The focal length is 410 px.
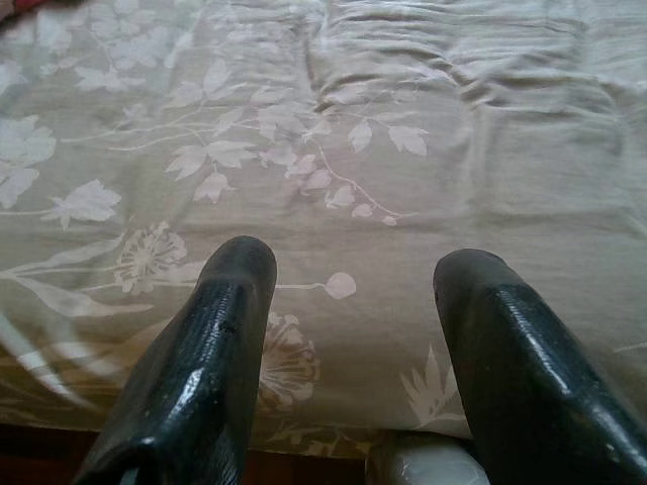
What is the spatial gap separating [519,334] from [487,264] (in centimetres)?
2.5

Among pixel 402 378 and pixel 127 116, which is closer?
pixel 402 378

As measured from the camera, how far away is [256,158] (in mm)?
352

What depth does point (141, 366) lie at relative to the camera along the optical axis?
0.062 meters

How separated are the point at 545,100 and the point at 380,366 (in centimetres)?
29.2

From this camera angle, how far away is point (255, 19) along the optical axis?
0.447 meters

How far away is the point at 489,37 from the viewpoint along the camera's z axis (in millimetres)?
425

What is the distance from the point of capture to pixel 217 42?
1.408 feet

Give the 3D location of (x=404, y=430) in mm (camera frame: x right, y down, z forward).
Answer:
(58, 136, 295)

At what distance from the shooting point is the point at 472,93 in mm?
384

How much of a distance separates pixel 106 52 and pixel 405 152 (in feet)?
1.074

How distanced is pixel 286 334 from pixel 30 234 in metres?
0.216

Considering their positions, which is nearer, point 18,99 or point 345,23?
point 18,99

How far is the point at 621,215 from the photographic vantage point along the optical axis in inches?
12.39

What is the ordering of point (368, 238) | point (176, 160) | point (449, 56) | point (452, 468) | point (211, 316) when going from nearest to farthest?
point (211, 316) < point (452, 468) < point (368, 238) < point (176, 160) < point (449, 56)

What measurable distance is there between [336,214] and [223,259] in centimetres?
23.9

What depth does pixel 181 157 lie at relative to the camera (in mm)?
353

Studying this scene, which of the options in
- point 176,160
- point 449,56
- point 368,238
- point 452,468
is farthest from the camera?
point 449,56

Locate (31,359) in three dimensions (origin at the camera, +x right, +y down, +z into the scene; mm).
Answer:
(-206, 82, 287)

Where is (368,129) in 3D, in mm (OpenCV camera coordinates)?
(39, -101, 365)

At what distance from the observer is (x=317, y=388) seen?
284mm

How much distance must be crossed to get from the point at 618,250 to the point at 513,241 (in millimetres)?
77

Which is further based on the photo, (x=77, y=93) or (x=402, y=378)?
(x=77, y=93)
